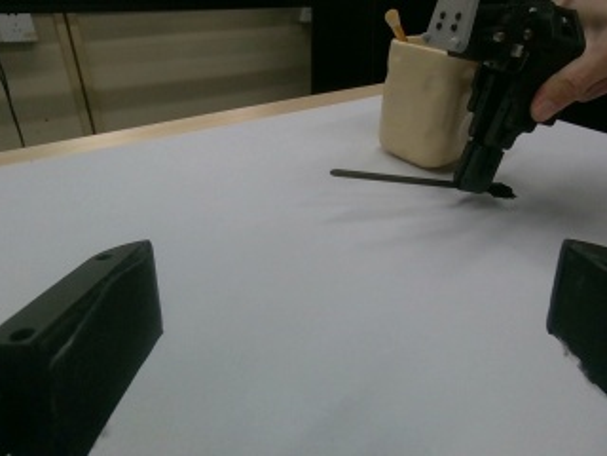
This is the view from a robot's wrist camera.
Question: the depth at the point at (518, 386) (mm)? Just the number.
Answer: 200

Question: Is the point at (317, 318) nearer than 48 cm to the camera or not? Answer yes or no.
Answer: yes

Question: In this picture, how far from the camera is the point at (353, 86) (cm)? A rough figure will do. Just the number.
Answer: 142

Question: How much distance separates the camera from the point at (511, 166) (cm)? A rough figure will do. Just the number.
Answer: 42

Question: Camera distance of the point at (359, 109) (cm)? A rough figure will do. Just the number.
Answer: 55

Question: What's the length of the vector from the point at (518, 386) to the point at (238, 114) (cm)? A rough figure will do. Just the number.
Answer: 48

